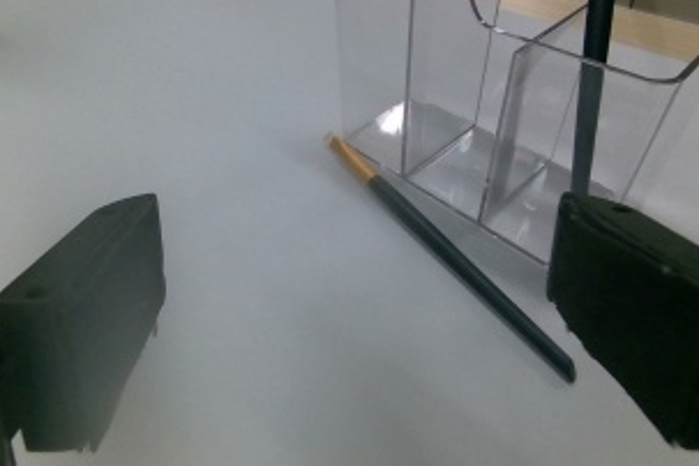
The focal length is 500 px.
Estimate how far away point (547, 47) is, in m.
0.145
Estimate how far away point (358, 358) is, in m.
0.171
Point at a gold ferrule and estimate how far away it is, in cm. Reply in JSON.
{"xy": [344, 151], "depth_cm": 24.2}
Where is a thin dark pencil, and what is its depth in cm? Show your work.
Location: (407, 213)
Opposite edges: (330, 139), (574, 375)
Size in pixels = sqrt((574 - 330)^2 + (375 - 139)^2) = 339 px
True size: about 14.3 cm
Depth = focal length * true size / size in pixels = 500 * 14.3 / 339 = 21.1 cm
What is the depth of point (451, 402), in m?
0.158
